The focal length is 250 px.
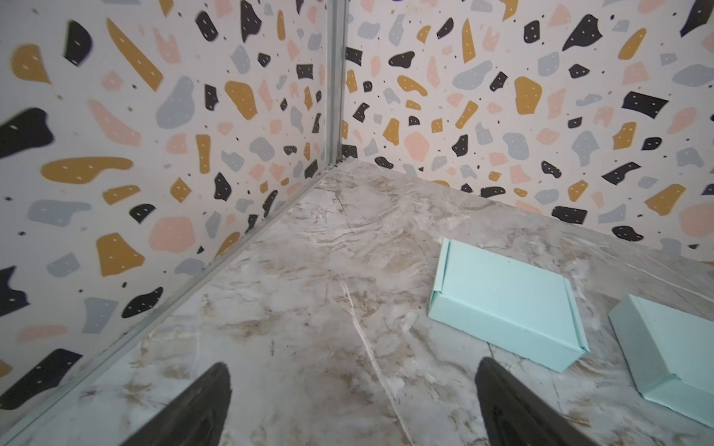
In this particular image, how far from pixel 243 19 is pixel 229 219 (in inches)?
10.54

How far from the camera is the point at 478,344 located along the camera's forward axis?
0.956ft

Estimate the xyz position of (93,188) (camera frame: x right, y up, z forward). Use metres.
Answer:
(-0.259, 0.044, 0.251)

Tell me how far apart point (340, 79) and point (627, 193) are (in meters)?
0.582

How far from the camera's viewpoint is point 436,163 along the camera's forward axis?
567mm

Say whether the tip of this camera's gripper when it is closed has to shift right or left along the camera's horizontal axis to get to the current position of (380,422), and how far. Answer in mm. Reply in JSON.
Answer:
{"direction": "right", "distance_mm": 27}

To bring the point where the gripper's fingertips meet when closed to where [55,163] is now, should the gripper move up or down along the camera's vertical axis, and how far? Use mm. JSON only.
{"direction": "up", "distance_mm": 111}

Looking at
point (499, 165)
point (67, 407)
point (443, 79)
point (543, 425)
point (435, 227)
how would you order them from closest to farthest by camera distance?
point (543, 425) → point (67, 407) → point (435, 227) → point (443, 79) → point (499, 165)

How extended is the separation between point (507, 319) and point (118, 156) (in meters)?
0.442

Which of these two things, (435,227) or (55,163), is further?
(435,227)

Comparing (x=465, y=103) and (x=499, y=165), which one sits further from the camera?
(x=499, y=165)

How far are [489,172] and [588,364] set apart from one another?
358 millimetres

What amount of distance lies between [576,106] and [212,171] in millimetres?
594

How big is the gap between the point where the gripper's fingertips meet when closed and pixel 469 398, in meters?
0.219

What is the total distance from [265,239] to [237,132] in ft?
0.524

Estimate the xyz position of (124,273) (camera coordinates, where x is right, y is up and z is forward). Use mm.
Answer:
(-270, -43, 297)

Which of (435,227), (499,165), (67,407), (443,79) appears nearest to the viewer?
(67,407)

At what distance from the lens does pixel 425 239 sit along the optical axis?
418mm

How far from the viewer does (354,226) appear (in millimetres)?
427

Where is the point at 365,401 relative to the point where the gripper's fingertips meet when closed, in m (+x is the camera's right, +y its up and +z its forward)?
(0.014, -0.098, 0.147)

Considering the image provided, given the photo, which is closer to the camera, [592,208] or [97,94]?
[97,94]

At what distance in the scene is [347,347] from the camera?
0.909ft

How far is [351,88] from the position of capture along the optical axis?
21.96 inches

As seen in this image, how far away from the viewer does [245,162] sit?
0.417 meters

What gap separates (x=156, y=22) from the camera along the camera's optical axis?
258 mm

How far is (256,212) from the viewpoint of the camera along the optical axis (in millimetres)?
475

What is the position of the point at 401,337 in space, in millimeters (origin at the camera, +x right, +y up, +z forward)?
(56, -111, 291)
